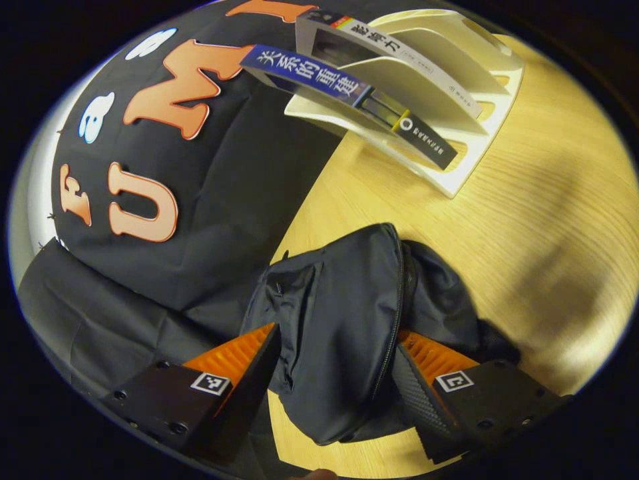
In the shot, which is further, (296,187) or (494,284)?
(296,187)

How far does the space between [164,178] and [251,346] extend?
0.715 m

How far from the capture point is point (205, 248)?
0.763m

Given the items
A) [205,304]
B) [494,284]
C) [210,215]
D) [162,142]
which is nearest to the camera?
[494,284]

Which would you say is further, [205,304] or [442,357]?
[205,304]

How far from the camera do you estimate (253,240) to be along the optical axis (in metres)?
0.797

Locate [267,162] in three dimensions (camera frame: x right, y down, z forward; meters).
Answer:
(-0.164, -0.278, 0.619)

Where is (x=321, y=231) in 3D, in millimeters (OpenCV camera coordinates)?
(5, -22, 497)

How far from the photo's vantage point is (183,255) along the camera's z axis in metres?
0.760

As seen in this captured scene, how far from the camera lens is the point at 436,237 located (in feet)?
0.660

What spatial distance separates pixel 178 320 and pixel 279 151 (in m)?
1.001

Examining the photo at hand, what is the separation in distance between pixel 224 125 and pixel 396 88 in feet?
1.728

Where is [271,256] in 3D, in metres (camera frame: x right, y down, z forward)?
(-0.202, 0.077, 0.870)

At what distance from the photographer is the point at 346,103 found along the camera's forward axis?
0.157m

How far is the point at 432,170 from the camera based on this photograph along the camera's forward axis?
8.64 inches

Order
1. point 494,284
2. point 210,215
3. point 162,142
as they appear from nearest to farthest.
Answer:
point 494,284, point 162,142, point 210,215

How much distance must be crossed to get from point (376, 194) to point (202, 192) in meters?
0.573

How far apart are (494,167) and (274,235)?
75.1 centimetres

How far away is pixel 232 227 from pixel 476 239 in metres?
0.746

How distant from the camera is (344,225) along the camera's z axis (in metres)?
0.408

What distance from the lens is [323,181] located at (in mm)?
627

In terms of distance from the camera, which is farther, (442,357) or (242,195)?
(242,195)

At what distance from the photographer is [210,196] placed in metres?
0.642
